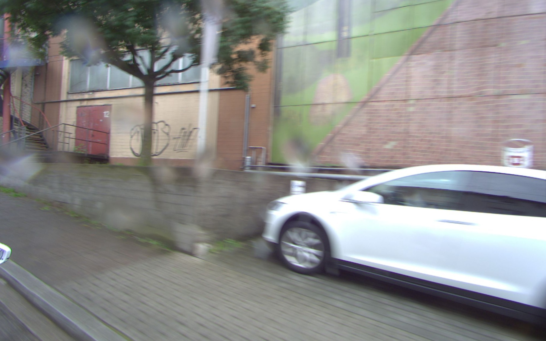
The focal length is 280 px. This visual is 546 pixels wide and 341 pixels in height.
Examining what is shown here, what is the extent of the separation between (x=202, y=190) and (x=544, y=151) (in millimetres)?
10081

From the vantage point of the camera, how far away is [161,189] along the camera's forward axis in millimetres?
4623

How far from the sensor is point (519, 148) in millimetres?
8584

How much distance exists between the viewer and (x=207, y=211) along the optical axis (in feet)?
14.3

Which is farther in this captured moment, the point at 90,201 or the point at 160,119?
the point at 160,119

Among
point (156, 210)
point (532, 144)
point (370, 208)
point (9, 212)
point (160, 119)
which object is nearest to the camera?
point (370, 208)

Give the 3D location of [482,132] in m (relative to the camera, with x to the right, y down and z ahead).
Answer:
(6.62, -1.39, 8.92)

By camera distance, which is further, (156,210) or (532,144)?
(532,144)

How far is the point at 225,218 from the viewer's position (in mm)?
4686

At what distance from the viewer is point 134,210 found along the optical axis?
5.01 meters

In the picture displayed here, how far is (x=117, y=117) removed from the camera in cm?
1403

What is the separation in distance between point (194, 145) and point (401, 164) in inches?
332

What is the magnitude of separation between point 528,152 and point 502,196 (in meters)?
7.91

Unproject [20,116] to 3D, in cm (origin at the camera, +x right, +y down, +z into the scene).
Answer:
(-1454, -339, 1610)

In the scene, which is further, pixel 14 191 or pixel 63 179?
pixel 14 191

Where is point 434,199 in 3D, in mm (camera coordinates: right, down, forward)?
(1777, 224, 3106)

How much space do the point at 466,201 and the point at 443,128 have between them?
7.41 m

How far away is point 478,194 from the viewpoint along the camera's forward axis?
304 cm

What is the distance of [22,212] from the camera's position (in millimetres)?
6383

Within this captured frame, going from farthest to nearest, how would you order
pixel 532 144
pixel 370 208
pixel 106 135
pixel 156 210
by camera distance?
1. pixel 106 135
2. pixel 532 144
3. pixel 156 210
4. pixel 370 208

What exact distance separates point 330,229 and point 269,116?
8.20 m

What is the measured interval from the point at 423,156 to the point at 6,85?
62.7 ft

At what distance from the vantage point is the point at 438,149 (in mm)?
9329
